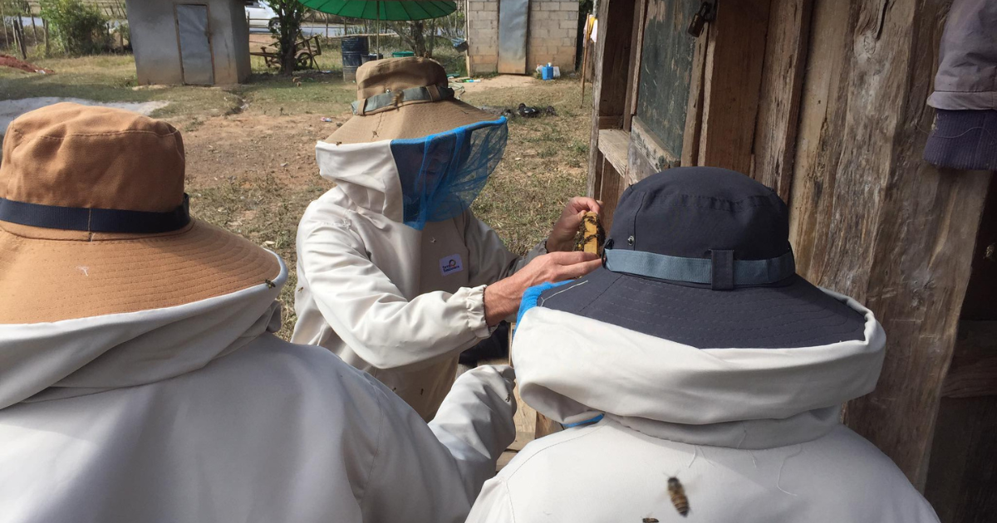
I want to know how far the white suit hood near x=692, y=379 is from the camera. Answer in m.
Approx. 0.95m.

Before I go further, how long is the white suit hood near x=692, y=379, in m?
Approx. 0.37m.

Okay, the tan bucket hat near x=404, y=101 versus the navy blue bucket hat near x=704, y=269: which one's closer to the camera?
The navy blue bucket hat.

